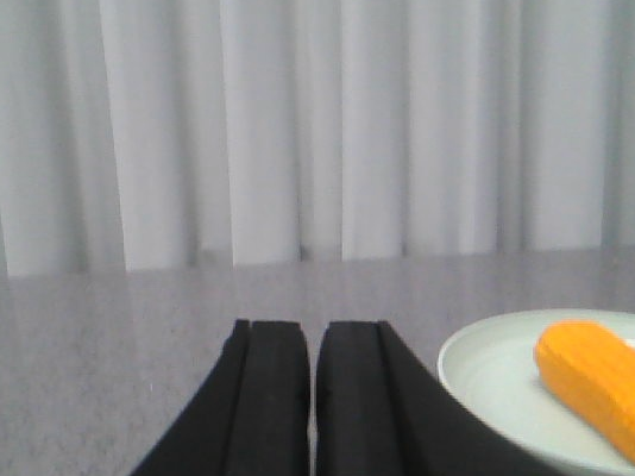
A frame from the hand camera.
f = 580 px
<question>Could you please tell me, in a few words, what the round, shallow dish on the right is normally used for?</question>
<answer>Holding or serving food</answer>
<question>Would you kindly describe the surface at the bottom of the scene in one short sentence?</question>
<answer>It is a flat, grey surface with a speckled look.</answer>
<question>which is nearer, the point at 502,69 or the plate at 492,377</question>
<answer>the plate at 492,377</answer>
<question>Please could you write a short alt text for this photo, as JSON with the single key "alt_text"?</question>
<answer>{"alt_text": "Two dark gripper fingers in front of a pale plate holding a rounded orange object, with a light grey curtain-like backdrop behind."}</answer>
